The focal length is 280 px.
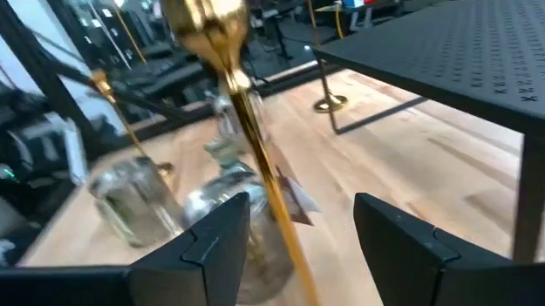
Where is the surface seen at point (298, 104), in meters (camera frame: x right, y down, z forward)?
(0.058, -0.107, 0.621)

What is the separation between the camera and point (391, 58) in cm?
26.9

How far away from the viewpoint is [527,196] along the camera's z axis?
6.00 inches

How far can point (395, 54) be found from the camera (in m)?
0.275

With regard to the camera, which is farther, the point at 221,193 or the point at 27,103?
the point at 27,103

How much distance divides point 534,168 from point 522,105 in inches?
1.34

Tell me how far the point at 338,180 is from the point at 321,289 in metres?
0.150

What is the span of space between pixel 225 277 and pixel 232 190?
0.168 m

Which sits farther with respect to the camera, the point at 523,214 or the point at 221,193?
the point at 221,193

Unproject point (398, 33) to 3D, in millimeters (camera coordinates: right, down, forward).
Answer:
(153, -146, 339)

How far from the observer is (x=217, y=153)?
0.334m

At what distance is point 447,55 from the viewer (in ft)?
0.762

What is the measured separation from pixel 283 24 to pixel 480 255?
4092 millimetres

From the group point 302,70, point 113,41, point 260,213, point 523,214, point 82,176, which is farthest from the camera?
point 113,41

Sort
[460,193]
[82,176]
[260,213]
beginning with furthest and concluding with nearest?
1. [82,176]
2. [460,193]
3. [260,213]

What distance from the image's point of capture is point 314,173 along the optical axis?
385 mm

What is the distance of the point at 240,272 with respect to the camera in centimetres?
9.0

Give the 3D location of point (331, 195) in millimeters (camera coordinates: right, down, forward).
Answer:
(71, 51, 335)

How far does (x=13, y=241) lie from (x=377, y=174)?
59.9 centimetres

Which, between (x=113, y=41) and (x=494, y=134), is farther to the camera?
(x=113, y=41)

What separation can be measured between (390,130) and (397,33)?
138mm

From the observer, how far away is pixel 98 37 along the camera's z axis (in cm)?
308.3

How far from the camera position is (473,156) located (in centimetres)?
31.6
